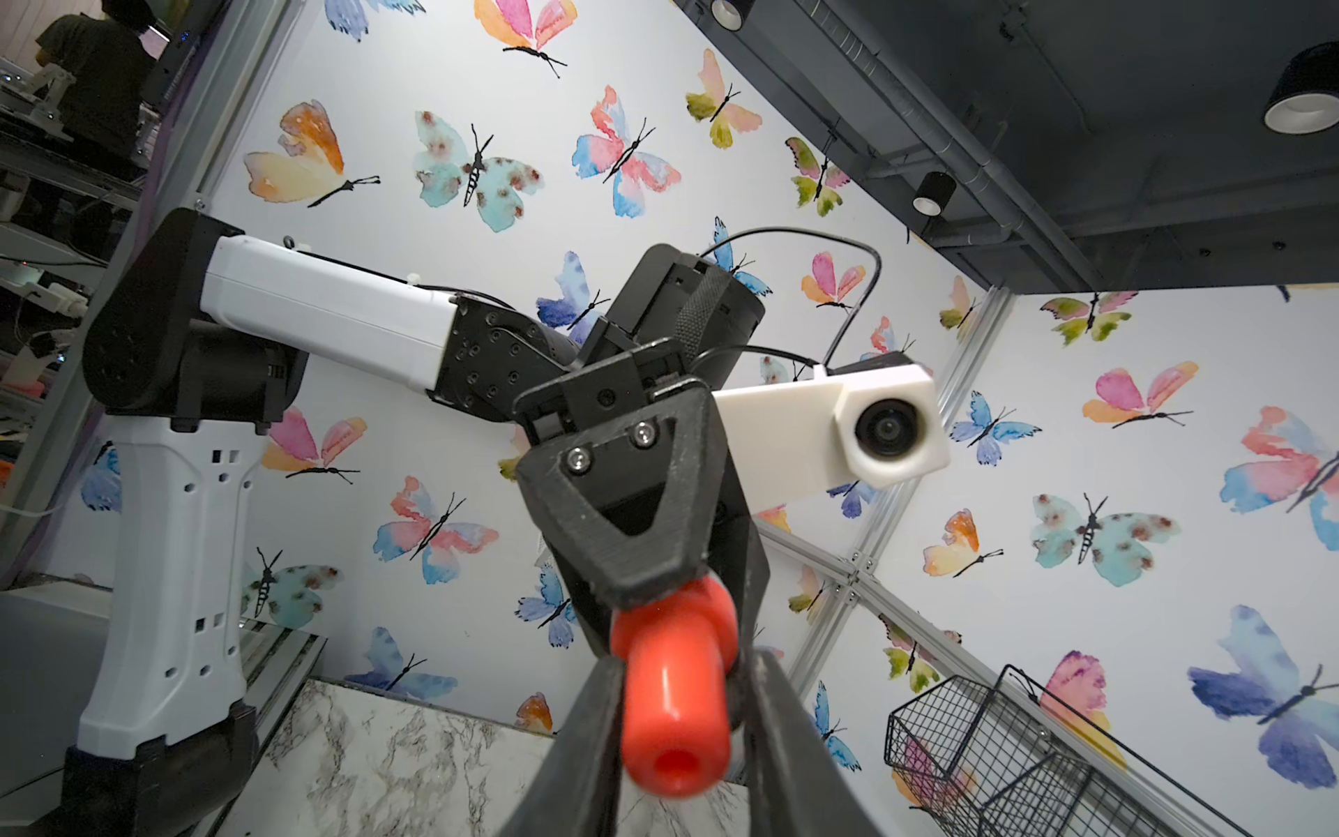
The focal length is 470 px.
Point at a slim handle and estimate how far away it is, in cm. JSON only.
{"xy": [674, 718], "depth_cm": 7.1}
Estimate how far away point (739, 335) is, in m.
0.245
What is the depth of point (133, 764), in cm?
26.9
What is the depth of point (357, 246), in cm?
54.8
